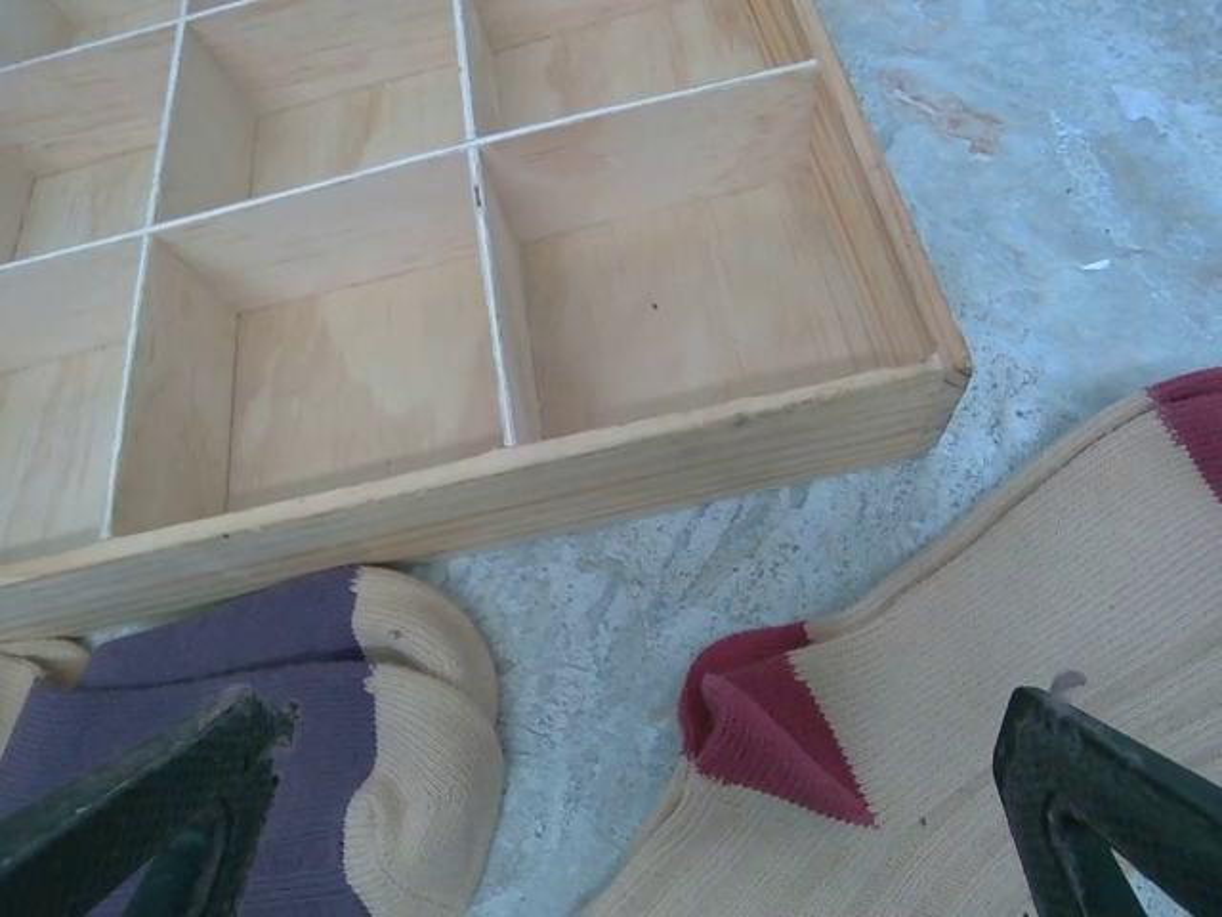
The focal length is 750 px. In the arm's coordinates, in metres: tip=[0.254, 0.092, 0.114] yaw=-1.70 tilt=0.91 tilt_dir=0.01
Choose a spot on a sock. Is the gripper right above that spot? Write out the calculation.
Sock: at (833, 791)
Where the gripper would land: (699, 768)
Gap right in the picture ≈ 0.030 m
Gap up in the picture ≈ -0.005 m
Picture right, in the arm's axes = (cos(yaw), sin(yaw)) = (cos(-1.70), sin(-1.70)) = (-0.129, -0.992)
Picture up, in the arm's axes = (-sin(yaw), cos(yaw)) = (0.992, -0.129)
Move = gap right * picture right + gap up * picture up = 0.030 * (-0.129, -0.992) + (-0.005) * (0.992, -0.129) = (-0.009, -0.029) m
Goal = tip + move = (0.254, 0.092) + (-0.009, -0.029) = (0.245, 0.063) m
Distance to move = sqrt((-0.009)^2 + (-0.029)^2) = 0.030 m
Lined up (within 0.02 m)? 0.030 >= 0.02, so no
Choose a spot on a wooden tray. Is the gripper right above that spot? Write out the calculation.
Wooden tray: at (375, 277)
Where the gripper would land: (699, 768)
Gap right in the picture ≈ -0.112 m
Gap up in the picture ≈ 0.167 m
Picture right, in the arm's axes = (cos(yaw), sin(yaw)) = (cos(-1.70), sin(-1.70)) = (-0.129, -0.992)
Picture up, in the arm's axes = (-sin(yaw), cos(yaw)) = (0.992, -0.129)
Move = gap right * picture right + gap up * picture up = -0.112 * (-0.129, -0.992) + 0.167 * (0.992, -0.129) = (0.180, 0.090) m
Goal = tip + move = (0.254, 0.092) + (0.180, 0.090) = (0.434, 0.182) m
Distance to move = sqrt(0.180^2 + 0.090^2) = 0.201 m
Lined up (within 0.02 m)? 0.201 >= 0.02, so no
